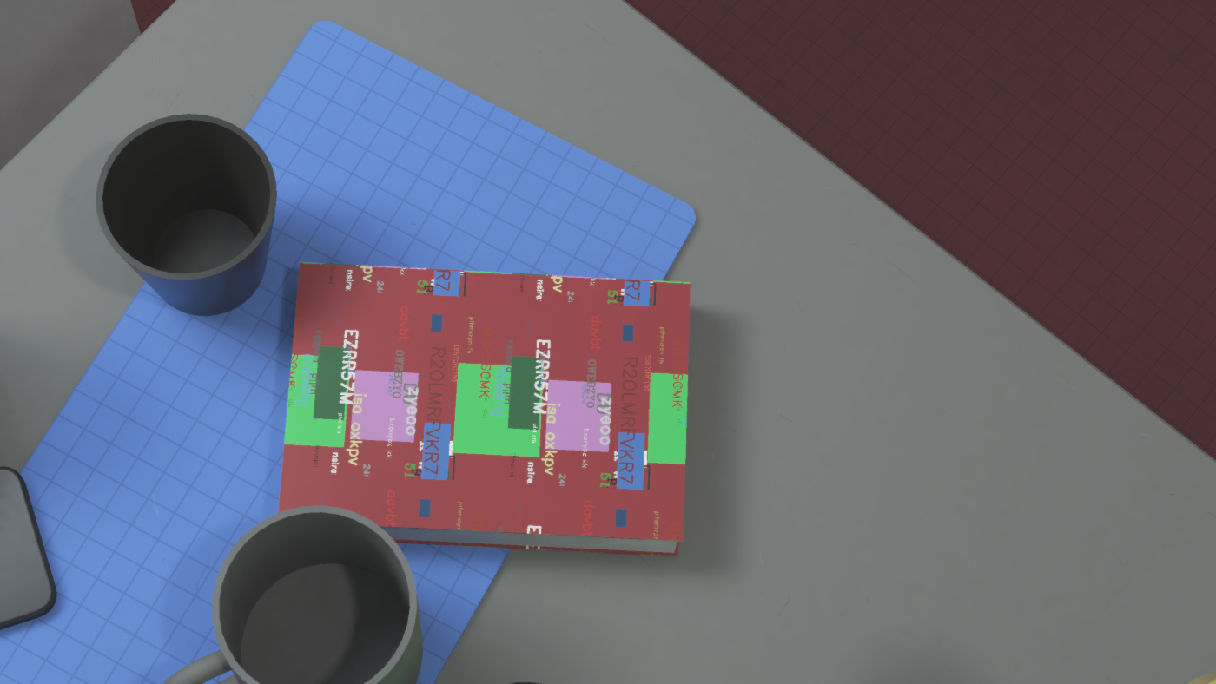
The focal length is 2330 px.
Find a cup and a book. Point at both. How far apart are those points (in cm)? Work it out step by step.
Cup: pixel (190, 210), depth ≈ 113.2 cm
Book: pixel (491, 406), depth ≈ 108.1 cm
Offset across the image ≈ 17.6 cm
Depth offset = 113.2 − 108.1 = 5.1 cm
Total distance = √(offset across the image² + depth offset²) = √(17.6² + 5.1²) = 18.3 cm
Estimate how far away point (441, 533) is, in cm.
107.4
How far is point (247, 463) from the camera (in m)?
1.097
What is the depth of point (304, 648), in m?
1.066
